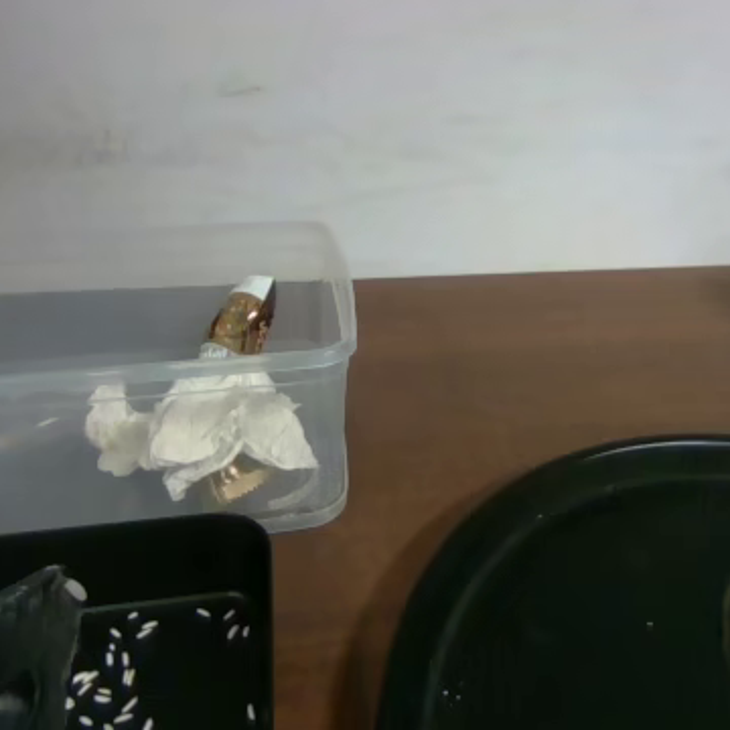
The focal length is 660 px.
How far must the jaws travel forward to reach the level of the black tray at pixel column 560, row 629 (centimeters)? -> 13.7cm ahead.
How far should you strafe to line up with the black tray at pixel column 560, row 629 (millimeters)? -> For the black tray at pixel column 560, row 629: 68mm right.
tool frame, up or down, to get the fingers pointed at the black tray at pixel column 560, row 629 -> The gripper should go down.
